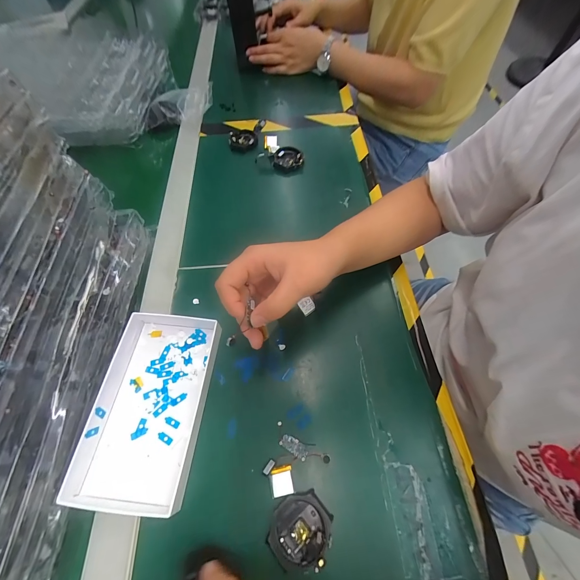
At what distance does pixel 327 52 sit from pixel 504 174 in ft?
1.65

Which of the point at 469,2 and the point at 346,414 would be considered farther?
the point at 469,2

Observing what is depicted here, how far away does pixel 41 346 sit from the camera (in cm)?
24.5

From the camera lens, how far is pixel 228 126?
0.52 m

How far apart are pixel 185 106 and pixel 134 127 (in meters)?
0.10

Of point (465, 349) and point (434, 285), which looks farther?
point (434, 285)

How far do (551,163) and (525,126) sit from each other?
0.118 feet

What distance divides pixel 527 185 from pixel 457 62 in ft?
1.46

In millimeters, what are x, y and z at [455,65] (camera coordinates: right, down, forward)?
(307, -417, 508)

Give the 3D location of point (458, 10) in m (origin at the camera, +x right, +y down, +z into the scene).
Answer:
(0.265, -0.440, 0.431)

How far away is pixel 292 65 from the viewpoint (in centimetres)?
58.6

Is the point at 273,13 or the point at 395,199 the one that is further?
the point at 273,13

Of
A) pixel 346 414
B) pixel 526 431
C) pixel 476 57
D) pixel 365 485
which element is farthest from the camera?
pixel 476 57

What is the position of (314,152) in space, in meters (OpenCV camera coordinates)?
(0.042, -0.236, 0.468)

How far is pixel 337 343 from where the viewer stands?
14.50 inches

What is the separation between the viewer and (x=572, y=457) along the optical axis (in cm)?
18.1

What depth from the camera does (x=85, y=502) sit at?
230 millimetres

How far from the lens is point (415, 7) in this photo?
1.633ft

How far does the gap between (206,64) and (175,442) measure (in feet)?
2.31

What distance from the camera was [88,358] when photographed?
283 mm

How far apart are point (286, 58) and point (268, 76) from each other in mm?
51

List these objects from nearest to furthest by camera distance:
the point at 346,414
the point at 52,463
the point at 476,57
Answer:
the point at 52,463, the point at 346,414, the point at 476,57

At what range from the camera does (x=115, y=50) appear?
0.54 metres
